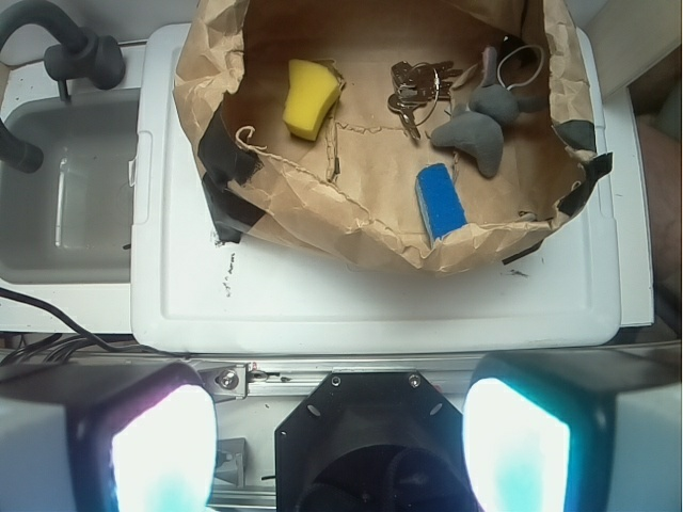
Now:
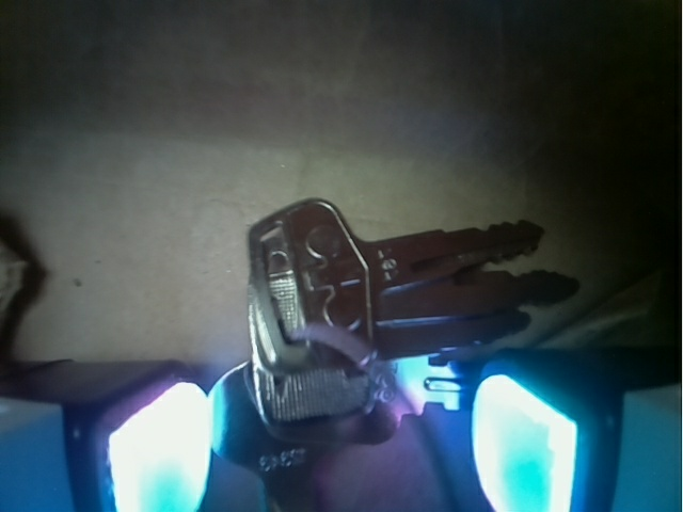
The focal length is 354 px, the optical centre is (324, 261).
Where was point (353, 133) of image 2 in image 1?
[408, 45]
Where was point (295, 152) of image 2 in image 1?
[396, 51]
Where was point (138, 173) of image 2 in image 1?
[362, 60]
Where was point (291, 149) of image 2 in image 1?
[395, 51]
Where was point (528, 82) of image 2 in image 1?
[443, 28]
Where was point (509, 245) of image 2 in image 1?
[446, 65]
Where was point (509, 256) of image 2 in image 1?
[446, 67]
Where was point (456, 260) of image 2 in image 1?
[434, 69]
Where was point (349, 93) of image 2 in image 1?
[406, 37]
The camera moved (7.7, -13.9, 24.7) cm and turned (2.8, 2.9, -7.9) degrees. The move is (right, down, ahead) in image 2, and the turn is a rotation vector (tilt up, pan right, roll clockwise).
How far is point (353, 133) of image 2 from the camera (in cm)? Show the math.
In image 1: (408, 45)
Lens distortion: too large to triangulate
Depth by eye: about 6.7 cm
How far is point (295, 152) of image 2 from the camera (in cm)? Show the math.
In image 1: (396, 51)
Lens distortion: small
Corrected for the turn = (396, 51) rotated by (-2.8, -2.9, 7.9) degrees = (402, 86)
Shift in x = 402 - 295 = 107 px
Pixels from centre = 402 - 324 = 78 px
Depth = (focal length * move right - pixels from centre * move ahead) / shift = (354 * 7.7 - 78 * 24.7) / 107 = (2725.8 - 1926.6) / 107 = 799.2 / 107 = 7.5 cm
